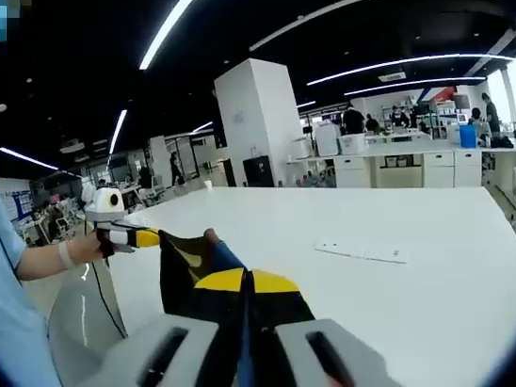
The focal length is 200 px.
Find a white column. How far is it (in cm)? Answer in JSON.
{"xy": [257, 128], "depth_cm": 295.3}
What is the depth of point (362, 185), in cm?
207.8
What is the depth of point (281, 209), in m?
0.974
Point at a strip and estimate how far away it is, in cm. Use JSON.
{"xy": [361, 251], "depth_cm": 46.4}
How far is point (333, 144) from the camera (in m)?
2.278
